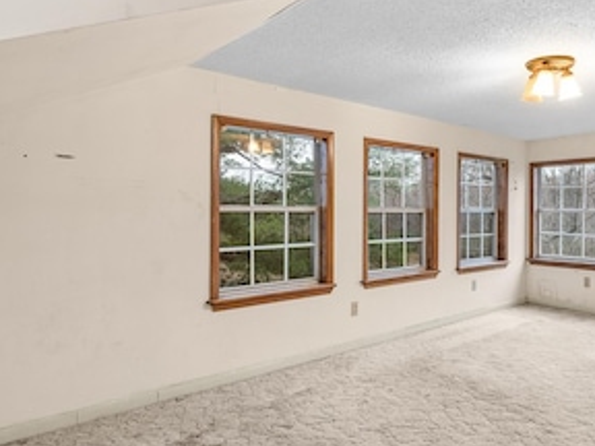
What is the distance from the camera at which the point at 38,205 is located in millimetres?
3136

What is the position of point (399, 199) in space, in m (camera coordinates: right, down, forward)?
(1.14, -0.26, 5.00)

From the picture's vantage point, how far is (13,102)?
2.62 meters

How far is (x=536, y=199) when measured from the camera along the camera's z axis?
19.6 feet

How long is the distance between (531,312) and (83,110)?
16.3 feet

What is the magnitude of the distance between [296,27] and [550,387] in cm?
295

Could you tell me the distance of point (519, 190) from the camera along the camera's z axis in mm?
5879

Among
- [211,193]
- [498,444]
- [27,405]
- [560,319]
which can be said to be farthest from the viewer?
[560,319]

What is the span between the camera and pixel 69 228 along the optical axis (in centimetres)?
322

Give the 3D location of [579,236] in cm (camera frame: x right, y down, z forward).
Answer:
(360, 17, 554)

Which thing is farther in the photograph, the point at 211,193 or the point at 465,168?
the point at 465,168

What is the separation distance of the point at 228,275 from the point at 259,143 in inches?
42.7

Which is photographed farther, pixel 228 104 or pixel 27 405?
pixel 228 104

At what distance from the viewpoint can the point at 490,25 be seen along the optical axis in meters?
2.42

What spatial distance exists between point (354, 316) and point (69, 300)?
2.27 m

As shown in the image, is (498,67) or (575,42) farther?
(498,67)

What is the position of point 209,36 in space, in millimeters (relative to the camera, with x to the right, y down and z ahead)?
(-385, -915, 2448)

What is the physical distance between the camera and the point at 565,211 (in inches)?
224

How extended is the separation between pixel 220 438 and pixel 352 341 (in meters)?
1.81

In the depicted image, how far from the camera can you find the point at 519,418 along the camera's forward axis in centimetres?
280

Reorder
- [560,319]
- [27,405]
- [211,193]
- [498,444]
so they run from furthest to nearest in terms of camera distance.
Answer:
[560,319] → [211,193] → [27,405] → [498,444]

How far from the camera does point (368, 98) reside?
420 cm

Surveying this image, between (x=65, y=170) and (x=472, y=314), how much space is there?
14.0 ft
